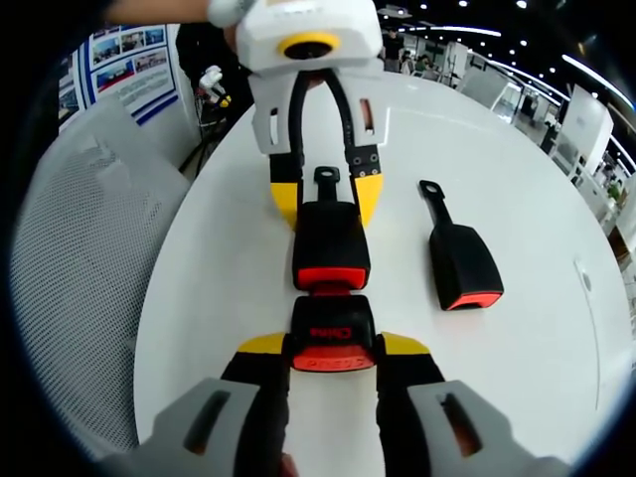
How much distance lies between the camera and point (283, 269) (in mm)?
159

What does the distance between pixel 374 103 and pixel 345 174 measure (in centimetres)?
11.5

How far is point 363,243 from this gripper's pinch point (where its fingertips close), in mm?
68

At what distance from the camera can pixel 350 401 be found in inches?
4.02

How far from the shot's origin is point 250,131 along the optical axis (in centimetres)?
32.0

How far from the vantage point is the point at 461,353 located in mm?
115

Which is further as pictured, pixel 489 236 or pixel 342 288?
pixel 489 236

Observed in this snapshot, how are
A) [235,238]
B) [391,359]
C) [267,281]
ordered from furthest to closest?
1. [235,238]
2. [267,281]
3. [391,359]

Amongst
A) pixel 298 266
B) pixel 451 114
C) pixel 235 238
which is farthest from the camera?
pixel 451 114

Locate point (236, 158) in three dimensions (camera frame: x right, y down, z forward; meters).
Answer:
(-0.127, -0.121, 0.263)

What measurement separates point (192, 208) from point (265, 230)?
10.4 cm

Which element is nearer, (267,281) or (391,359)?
(391,359)

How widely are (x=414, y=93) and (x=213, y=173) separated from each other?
29.85 inches

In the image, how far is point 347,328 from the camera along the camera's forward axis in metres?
0.11

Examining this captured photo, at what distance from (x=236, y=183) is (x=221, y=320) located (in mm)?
160

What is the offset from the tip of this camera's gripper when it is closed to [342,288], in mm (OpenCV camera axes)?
(8, -31, 14)

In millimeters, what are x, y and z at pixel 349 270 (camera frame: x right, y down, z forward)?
(15, 17, 131)

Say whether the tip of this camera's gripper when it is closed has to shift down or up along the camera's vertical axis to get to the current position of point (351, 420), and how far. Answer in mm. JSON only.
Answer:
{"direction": "down", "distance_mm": 47}

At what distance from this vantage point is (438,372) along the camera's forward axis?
66mm

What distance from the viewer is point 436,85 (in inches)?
36.25

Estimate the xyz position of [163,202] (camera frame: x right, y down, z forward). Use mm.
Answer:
(-196, -50, 196)

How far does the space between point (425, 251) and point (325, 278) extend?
0.09 meters

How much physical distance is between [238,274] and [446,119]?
582 millimetres

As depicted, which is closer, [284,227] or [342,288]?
[342,288]

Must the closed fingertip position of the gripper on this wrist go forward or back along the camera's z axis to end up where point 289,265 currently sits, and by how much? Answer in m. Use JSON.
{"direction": "forward", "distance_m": 0.036}

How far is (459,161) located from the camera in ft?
0.90

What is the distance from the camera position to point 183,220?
0.19 m
